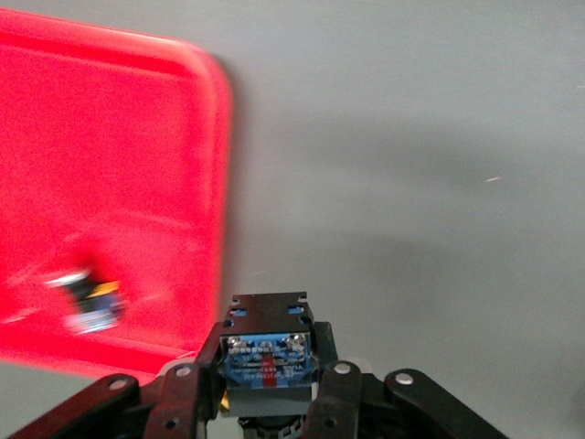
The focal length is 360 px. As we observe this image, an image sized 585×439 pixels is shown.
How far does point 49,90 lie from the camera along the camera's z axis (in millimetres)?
268

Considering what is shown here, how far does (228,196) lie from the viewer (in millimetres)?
296

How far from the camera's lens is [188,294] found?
1.118 feet

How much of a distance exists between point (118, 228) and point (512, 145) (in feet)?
1.084

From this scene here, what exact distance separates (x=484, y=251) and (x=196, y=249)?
0.250 meters

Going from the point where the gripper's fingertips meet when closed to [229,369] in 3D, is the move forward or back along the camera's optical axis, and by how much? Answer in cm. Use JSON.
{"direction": "back", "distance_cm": 3.0}

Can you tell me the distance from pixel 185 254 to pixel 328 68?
0.654 ft

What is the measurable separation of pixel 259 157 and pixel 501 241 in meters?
0.211

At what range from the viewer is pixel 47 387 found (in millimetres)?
426

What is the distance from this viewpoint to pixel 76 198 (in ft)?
1.010

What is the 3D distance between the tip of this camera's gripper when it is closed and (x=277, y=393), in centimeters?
2.9

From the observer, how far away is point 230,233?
0.311 meters

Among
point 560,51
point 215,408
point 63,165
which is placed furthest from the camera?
point 63,165

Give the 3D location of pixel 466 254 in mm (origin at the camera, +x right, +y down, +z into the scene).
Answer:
(146, 27, 301)

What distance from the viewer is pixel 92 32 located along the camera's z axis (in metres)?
0.244

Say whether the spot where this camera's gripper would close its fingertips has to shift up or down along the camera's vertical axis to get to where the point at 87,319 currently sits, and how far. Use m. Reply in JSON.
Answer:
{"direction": "down", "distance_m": 0.037}

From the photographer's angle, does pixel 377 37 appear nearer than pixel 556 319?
Yes

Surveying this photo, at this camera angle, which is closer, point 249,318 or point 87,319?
point 249,318

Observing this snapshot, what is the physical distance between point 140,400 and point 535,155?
0.960 feet

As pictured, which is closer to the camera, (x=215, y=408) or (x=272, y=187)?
(x=215, y=408)

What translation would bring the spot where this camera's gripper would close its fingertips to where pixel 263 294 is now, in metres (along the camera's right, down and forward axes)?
(-0.005, -0.028, 0.004)

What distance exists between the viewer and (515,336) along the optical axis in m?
0.333

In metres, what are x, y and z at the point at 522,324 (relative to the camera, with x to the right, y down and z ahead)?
(0.211, 0.094, 0.326)

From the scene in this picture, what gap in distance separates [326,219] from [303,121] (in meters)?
0.083

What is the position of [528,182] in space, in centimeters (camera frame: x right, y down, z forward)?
(18.0, -3.2, 27.0)

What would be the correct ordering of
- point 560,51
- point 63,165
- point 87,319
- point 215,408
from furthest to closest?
point 87,319
point 63,165
point 560,51
point 215,408

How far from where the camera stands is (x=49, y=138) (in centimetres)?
28.5
